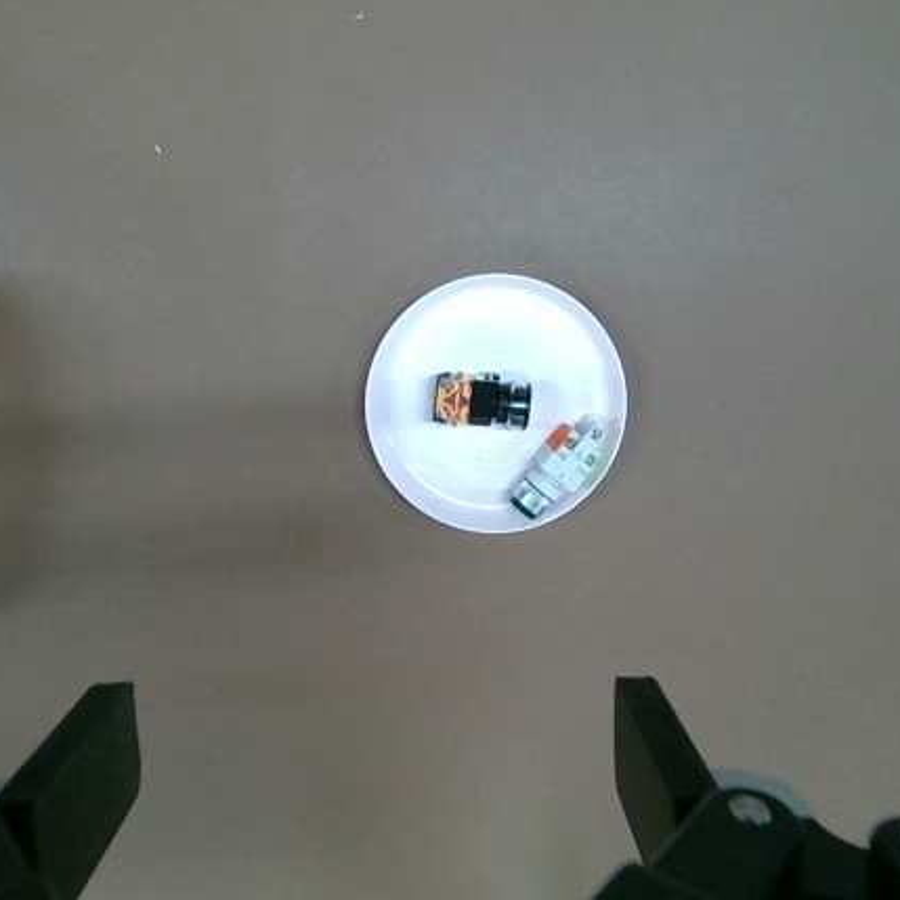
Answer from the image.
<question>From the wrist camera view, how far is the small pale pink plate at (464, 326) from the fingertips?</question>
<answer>Estimated at 43.1 centimetres.</answer>
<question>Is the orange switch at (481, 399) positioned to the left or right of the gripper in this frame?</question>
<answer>It's right for the orange switch at (481, 399).</answer>
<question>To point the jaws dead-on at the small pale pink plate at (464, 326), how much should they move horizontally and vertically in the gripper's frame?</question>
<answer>Move the gripper 4.1 centimetres right and 6.3 centimetres up.</answer>
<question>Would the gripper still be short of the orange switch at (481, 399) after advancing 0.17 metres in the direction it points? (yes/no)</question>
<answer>Yes.</answer>
